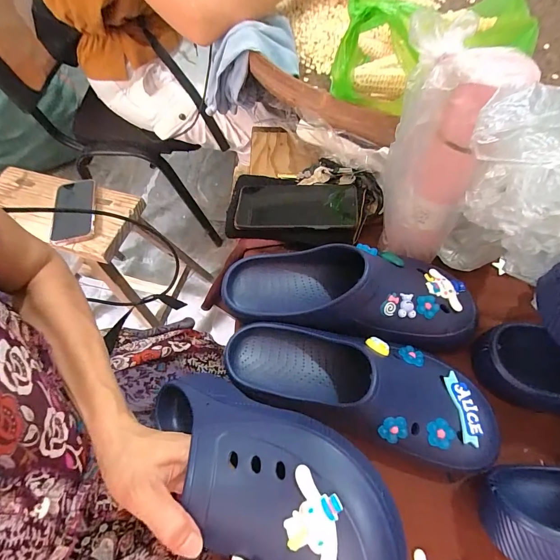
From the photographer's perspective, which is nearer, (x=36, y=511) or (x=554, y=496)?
(x=36, y=511)

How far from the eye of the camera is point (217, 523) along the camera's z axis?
235 millimetres

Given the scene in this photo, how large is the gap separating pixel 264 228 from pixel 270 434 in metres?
0.28

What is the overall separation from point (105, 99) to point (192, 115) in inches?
11.01

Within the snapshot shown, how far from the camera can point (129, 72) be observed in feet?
2.68

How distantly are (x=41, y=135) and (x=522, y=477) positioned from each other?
1.83 m

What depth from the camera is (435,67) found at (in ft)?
0.86

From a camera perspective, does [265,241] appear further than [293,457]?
Yes

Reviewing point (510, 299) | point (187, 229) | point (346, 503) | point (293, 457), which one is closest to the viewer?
point (346, 503)

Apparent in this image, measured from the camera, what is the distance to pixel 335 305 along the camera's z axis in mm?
348

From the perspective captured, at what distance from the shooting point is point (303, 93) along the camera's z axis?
503 millimetres

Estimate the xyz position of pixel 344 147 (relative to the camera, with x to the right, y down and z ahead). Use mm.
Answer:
(96, -199, 488)

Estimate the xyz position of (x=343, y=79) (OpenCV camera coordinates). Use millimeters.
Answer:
(80, -251, 408)

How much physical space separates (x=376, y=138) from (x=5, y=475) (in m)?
0.51

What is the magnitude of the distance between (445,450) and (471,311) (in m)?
0.15

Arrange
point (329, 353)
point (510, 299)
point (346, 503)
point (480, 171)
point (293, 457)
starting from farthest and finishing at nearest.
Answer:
point (510, 299), point (329, 353), point (480, 171), point (293, 457), point (346, 503)

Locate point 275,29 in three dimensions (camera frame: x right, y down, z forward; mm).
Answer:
(-9, -495, 642)

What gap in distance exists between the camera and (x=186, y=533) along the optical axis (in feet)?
0.73

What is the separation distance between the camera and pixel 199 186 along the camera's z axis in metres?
1.46

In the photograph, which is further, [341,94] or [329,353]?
[341,94]

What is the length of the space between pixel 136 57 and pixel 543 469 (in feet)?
3.59

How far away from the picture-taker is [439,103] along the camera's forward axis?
27.0cm

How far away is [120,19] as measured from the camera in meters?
0.74
